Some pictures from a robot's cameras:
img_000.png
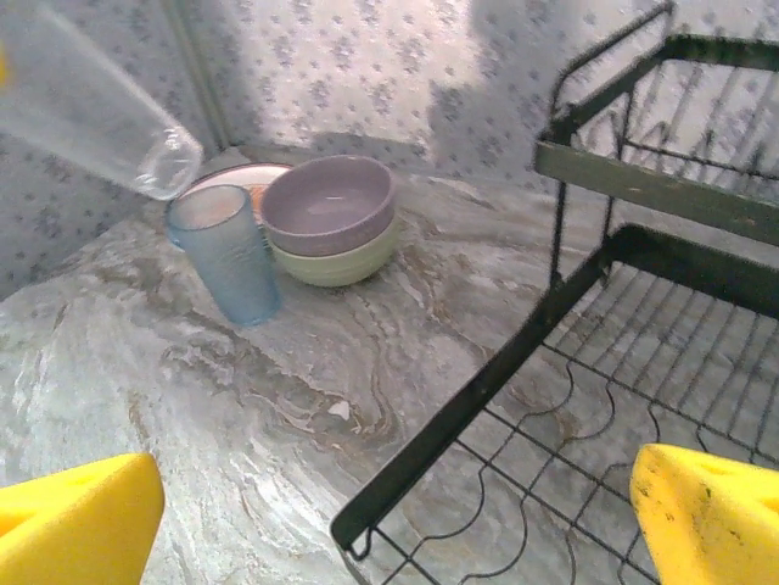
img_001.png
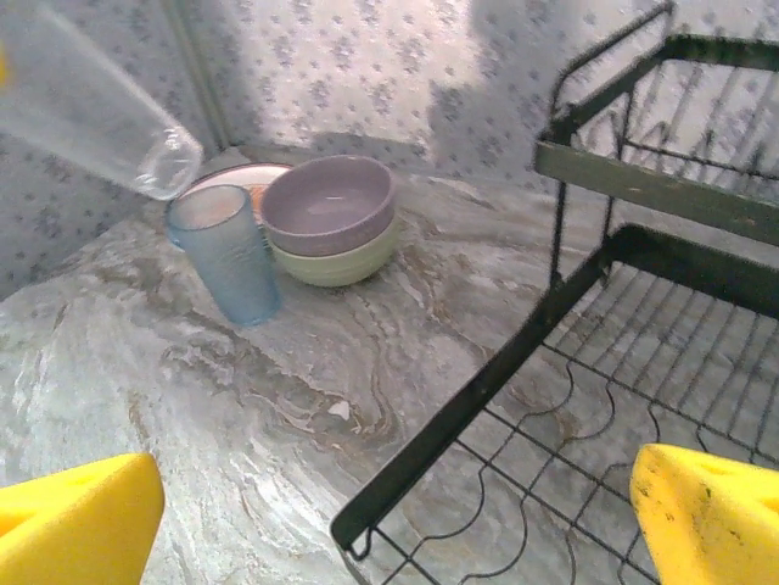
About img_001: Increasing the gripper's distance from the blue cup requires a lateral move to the right.
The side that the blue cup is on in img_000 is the left.
